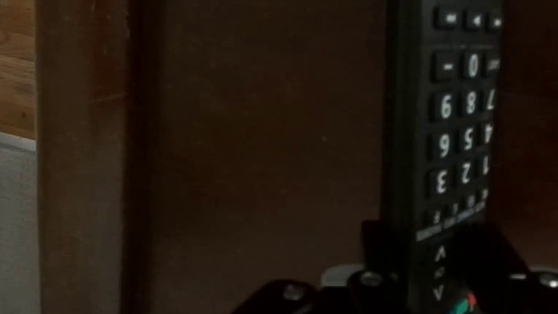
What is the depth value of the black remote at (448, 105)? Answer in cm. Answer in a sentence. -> It's 14 centimetres away.
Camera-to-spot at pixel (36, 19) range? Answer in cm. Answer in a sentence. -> I'd say 22 centimetres.
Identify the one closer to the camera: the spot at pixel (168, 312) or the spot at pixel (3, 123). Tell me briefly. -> Looks like the spot at pixel (168, 312).
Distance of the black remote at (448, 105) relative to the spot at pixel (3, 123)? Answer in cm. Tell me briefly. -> About 143 centimetres, straight-line.
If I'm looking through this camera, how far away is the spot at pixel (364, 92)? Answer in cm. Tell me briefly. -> About 20 centimetres.
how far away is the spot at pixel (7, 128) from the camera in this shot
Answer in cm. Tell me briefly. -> Looks like 137 centimetres.
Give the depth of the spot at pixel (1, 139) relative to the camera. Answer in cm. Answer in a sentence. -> Its depth is about 137 centimetres.
